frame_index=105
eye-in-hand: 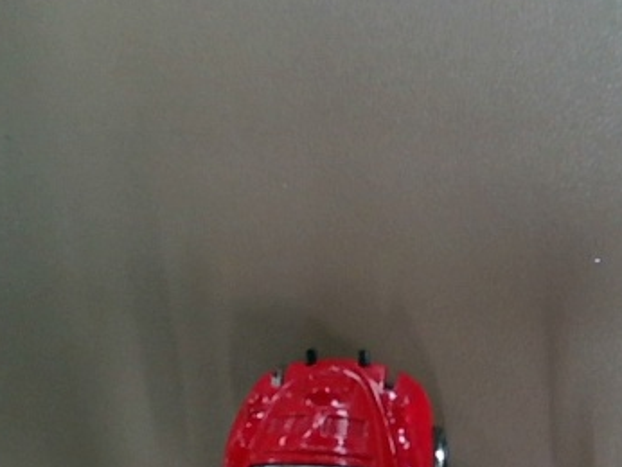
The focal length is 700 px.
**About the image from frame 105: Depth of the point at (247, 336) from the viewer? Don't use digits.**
sixteen centimetres

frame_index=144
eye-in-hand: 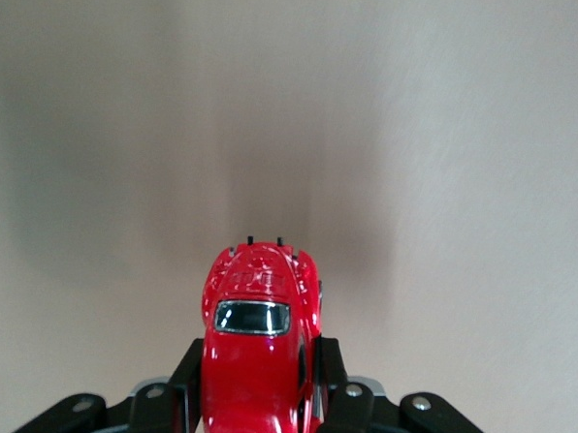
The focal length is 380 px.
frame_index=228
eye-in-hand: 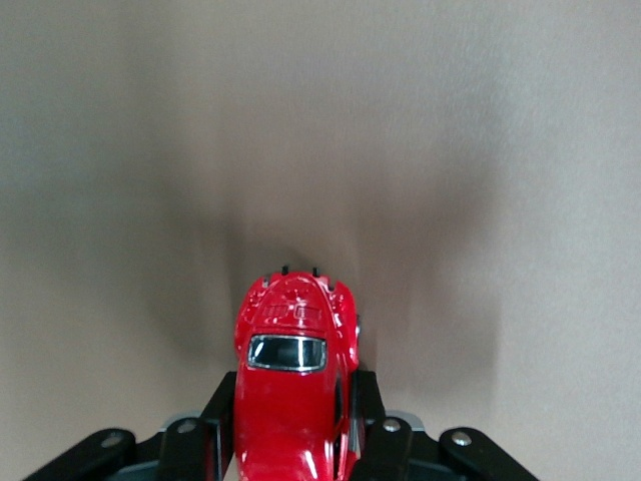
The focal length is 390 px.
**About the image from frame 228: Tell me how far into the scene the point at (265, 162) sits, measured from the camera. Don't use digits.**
fifteen centimetres

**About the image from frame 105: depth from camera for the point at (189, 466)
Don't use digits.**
seventeen centimetres

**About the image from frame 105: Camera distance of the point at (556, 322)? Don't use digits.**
fourteen centimetres

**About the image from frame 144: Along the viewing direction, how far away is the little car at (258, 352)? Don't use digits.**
twelve centimetres

